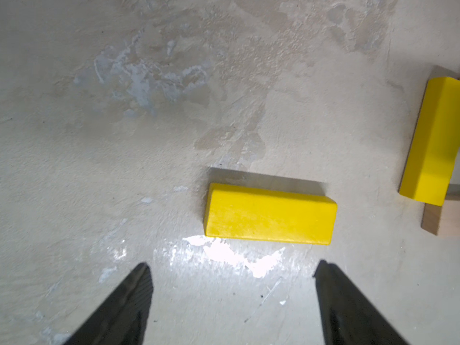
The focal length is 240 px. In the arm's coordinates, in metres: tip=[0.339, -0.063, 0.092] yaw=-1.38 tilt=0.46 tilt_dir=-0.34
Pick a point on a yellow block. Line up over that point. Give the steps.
Yellow block: pixel (256, 214)
Where the gripper would land: (218, 215)
Error right in the picture ≈ 0.025 m
Error up in the picture ≈ -0.002 m
Picture right, in the arm's axes = (cos(yaw), sin(yaw)) = (cos(-1.38), sin(-1.38)) = (0.190, -0.982)
Picture up, in the arm's axes = (-sin(yaw), cos(yaw)) = (0.982, 0.190)
Move = error right × picture right + error up × picture up = 0.025 × (0.190, -0.982) + (-0.002) × (0.982, 0.190) = (0.003, -0.025) m
Target = tip + move = (0.339, -0.063) + (0.003, -0.025) = (0.342, -0.088) m
Length of the move = √(0.003² + (-0.025)²) = 0.025 m
Lined up to begin with (within 0.02 m)? 0.025 ≥ 0.02, so no
